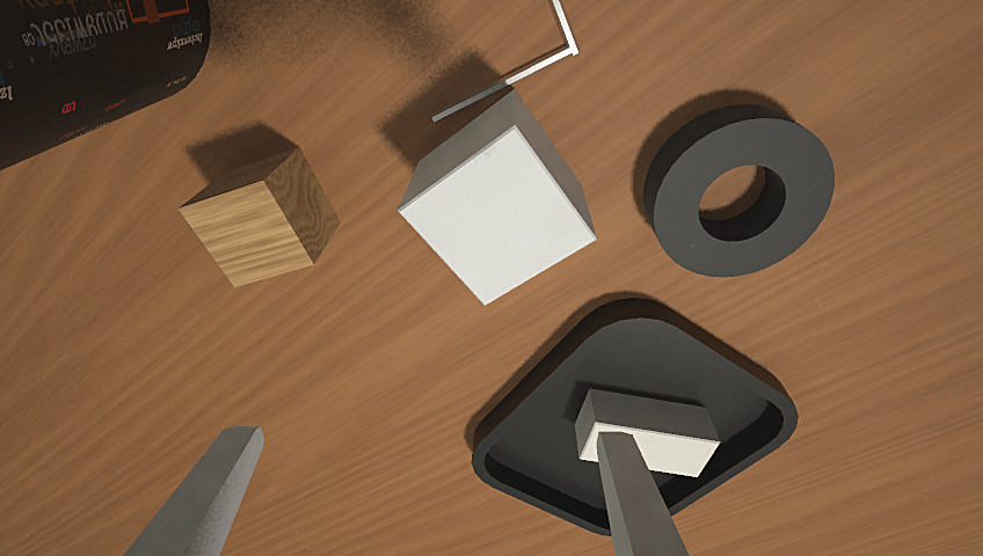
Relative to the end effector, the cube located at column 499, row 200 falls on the right.
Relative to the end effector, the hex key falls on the right.
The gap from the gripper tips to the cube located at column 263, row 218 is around 13 cm.
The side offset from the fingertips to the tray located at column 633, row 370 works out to 8 cm to the right.
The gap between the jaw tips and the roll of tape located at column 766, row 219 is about 17 cm.
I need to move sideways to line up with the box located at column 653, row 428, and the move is 9 cm to the right.
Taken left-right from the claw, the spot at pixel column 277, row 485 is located 13 cm to the left.
